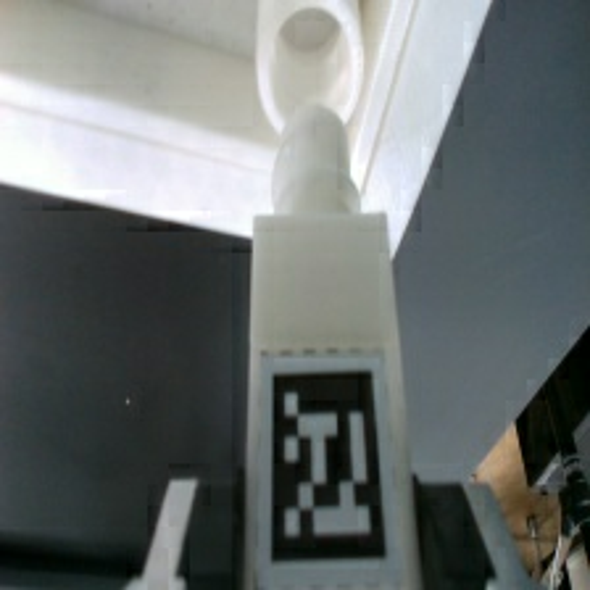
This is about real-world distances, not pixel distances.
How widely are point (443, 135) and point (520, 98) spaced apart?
0.031 metres

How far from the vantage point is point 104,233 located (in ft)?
0.654

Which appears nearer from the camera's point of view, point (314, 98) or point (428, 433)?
point (314, 98)

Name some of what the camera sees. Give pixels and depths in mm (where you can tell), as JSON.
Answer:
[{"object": "leg", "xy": [322, 317]}, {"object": "round corner socket", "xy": [314, 53], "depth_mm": 146}]

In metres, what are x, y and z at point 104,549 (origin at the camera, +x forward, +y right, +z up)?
(0.393, -0.184, -0.137)

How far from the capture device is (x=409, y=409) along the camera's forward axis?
289 mm

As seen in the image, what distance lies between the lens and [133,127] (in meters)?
0.137

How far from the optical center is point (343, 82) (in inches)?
5.28

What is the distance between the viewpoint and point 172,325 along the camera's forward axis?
23.5cm

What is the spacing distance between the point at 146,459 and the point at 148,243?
14.1 cm

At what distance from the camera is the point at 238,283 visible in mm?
220

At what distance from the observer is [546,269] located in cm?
22.4

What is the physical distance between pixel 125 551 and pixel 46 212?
26.5 centimetres

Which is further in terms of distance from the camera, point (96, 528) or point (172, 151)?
point (96, 528)

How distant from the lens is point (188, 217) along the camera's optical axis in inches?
6.12

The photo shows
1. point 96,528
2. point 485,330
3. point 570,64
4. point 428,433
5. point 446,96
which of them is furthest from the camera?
point 96,528

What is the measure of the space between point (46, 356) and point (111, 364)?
1.44 inches

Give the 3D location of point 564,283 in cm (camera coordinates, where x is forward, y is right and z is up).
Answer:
(23.0, 14.7, 0.2)
